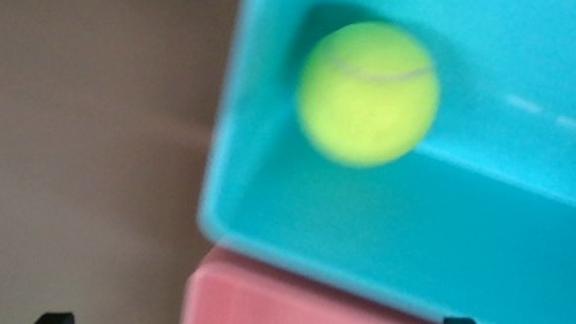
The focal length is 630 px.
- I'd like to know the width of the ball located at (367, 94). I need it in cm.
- around 6.3 cm
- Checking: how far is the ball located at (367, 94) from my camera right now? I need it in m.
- around 0.266 m
